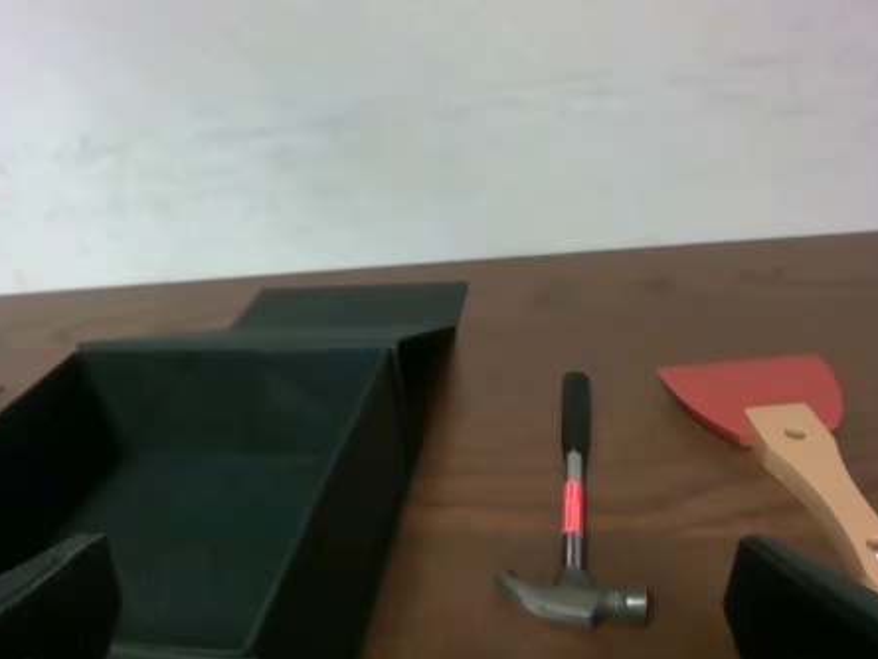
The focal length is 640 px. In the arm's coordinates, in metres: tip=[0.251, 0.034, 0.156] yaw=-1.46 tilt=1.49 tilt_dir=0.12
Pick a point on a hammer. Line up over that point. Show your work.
Hammer: at (574, 602)
Spot straight below the gripper: below the image
Error right in the image ≈ 0.041 m
Error up in the image ≈ 0.118 m
Image right, in the arm's axes = (cos(yaw), sin(yaw)) = (cos(-1.46), sin(-1.46)) = (0.111, -0.994)
Image up, in the arm's axes = (-sin(yaw), cos(yaw)) = (0.994, 0.111)
Move = error right × image right + error up × image up = 0.041 × (0.111, -0.994) + 0.118 × (0.994, 0.111) = (0.122, -0.028) m
Target = tip + move = (0.251, 0.034) + (0.122, -0.028) = (0.373, 0.006) m
Length of the move = √(0.122² + (-0.028)²) = 0.125 m
Lined up before moving (within 0.02 m)? 0.125 ≥ 0.02, so no
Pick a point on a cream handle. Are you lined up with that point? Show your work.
Cream handle: at (793, 448)
Spot straight below the gripper: below the image
Error right in the image ≈ 0.166 m
Error up in the image ≈ 0.192 m
Image right, in the arm's axes = (cos(yaw), sin(yaw)) = (cos(-1.46), sin(-1.46)) = (0.111, -0.994)
Image up, in the arm's axes = (-sin(yaw), cos(yaw)) = (0.994, 0.111)
Move = error right × image right + error up × image up = 0.166 × (0.111, -0.994) + 0.192 × (0.994, 0.111) = (0.209, -0.144) m
Target = tip + move = (0.251, 0.034) + (0.209, -0.144) = (0.460, -0.110) m
Length of the move = √(0.209² + (-0.144)²) = 0.254 m
Lined up (within 0.02 m)? 0.254 ≥ 0.02, so no
